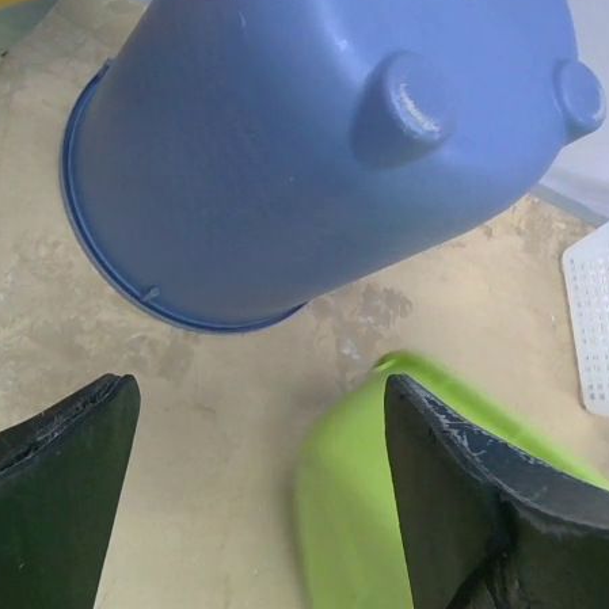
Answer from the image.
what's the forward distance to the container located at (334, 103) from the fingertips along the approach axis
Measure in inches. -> 4.6 inches
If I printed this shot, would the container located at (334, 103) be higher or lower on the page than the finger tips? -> Higher
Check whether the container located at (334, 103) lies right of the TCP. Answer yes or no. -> Yes
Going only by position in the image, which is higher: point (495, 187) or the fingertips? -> Point (495, 187)
